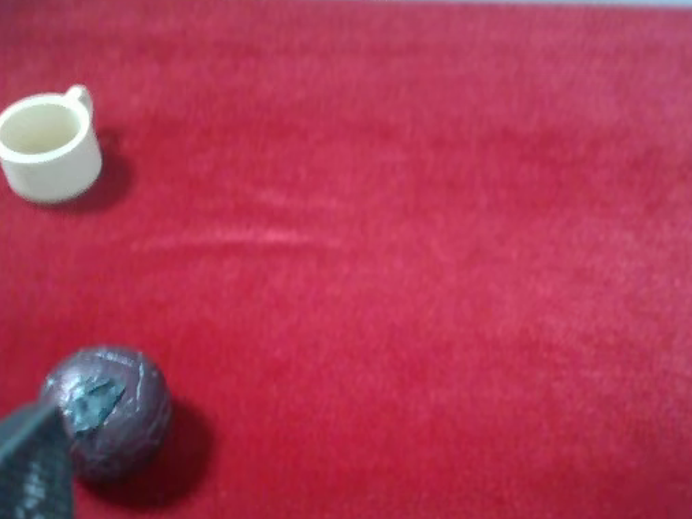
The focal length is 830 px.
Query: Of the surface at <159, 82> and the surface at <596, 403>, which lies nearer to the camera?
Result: The surface at <596, 403> sits closer.
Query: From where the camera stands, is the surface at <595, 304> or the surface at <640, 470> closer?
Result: The surface at <640, 470> is closest.
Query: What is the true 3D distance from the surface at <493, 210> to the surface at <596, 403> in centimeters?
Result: roughly 13.8 centimetres
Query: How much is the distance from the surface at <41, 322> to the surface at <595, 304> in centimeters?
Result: Looks like 30.3 centimetres.
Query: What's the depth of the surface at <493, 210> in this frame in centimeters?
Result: Close to 51.0 centimetres.
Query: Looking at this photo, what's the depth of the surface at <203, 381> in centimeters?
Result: 43.3 centimetres or so.
